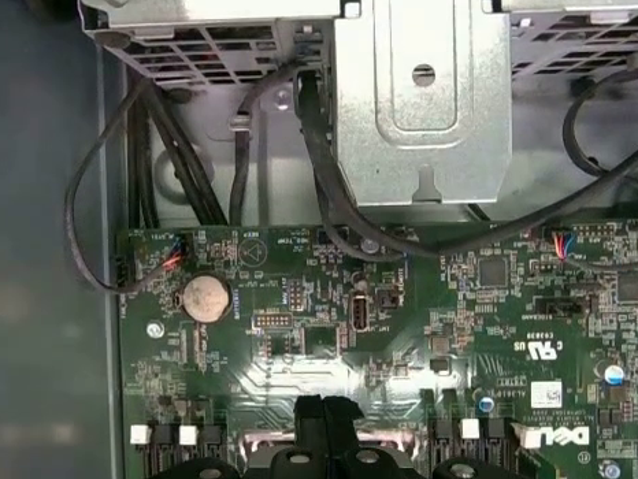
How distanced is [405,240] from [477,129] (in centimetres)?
6.0

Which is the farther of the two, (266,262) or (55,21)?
(266,262)

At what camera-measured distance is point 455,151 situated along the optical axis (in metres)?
0.15

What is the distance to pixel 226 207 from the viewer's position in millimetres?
250

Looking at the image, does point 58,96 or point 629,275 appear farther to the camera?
point 629,275

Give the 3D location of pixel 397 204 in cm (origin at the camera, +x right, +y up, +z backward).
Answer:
(2.2, 1.0, -15.3)

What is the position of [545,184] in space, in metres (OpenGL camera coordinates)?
(0.101, 0.025, -0.247)

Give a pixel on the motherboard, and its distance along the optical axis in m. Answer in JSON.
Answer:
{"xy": [512, 330], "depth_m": 0.239}

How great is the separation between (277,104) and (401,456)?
0.17 m

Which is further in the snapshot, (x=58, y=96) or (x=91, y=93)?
(x=91, y=93)

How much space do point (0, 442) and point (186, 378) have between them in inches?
3.67

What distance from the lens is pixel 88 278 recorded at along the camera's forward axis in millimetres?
201

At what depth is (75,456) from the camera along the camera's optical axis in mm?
201

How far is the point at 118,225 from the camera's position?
0.24m

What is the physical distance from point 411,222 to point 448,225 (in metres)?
0.02

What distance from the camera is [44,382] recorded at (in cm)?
17.8

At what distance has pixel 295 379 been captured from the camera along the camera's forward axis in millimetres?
240

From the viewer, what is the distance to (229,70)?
210mm
